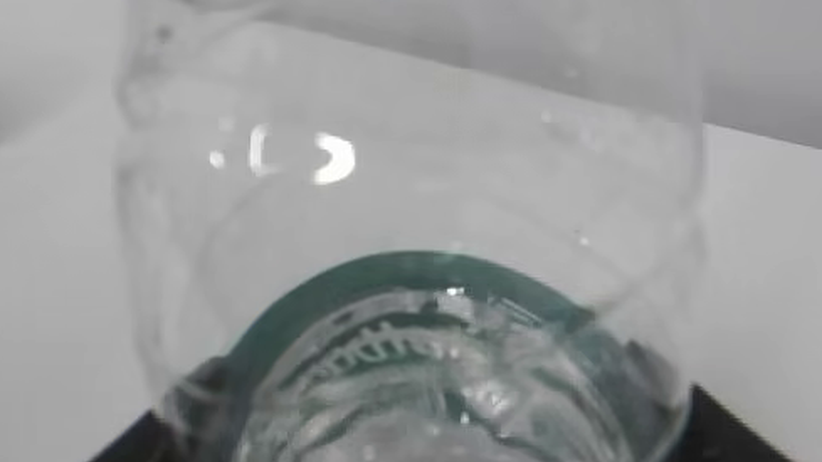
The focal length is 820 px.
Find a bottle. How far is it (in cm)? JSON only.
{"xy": [409, 168], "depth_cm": 30.9}
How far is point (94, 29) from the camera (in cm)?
42.4
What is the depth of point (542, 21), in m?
0.335
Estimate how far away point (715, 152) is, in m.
0.296
